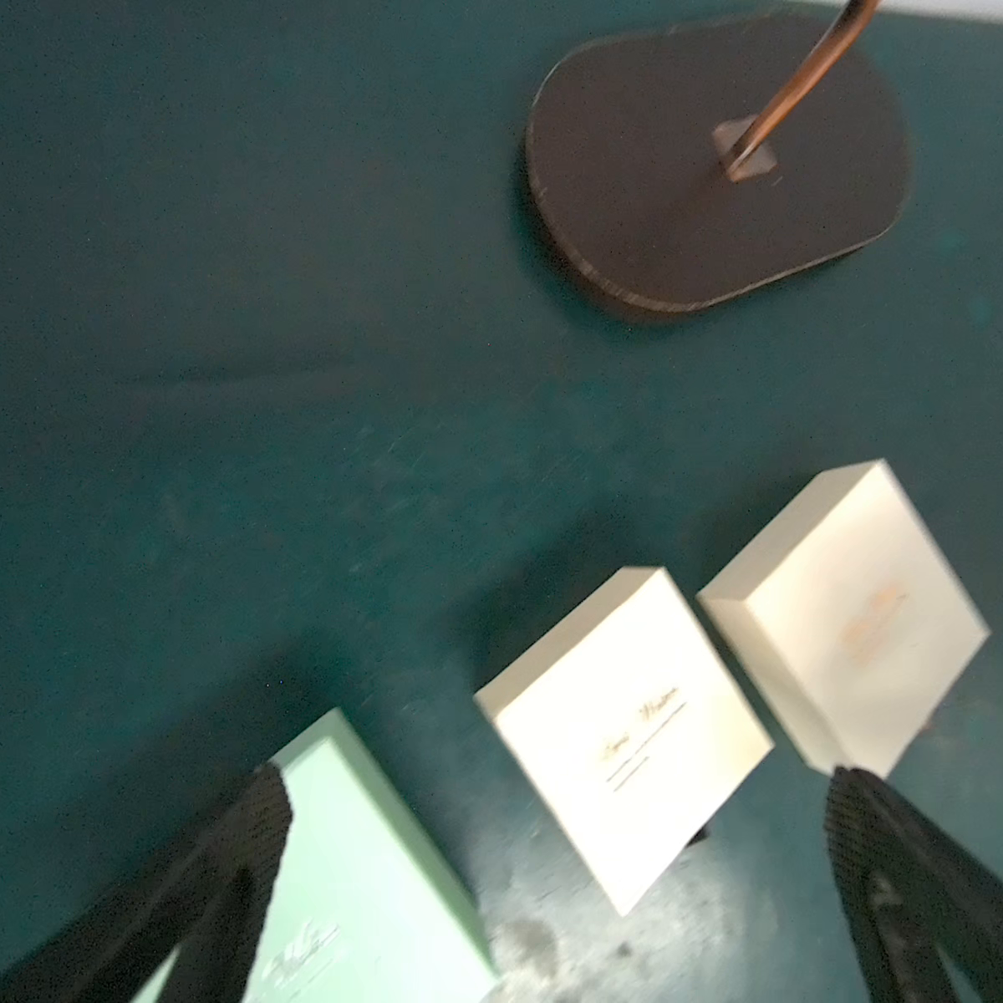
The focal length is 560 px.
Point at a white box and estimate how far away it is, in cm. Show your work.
Location: (849, 621)
Edge pixels: (758, 686), (946, 563)
Size in pixels = √((946 − 758)² + (686 − 563)²) = 225 px
Physical size ≈ 9.9 cm
Distance = focal length × physical size ÷ size in pixels = 560 × 9.9 ÷ 225 = 24.6 cm
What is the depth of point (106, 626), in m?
0.184
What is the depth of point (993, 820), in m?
0.289
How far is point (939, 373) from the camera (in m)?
0.315
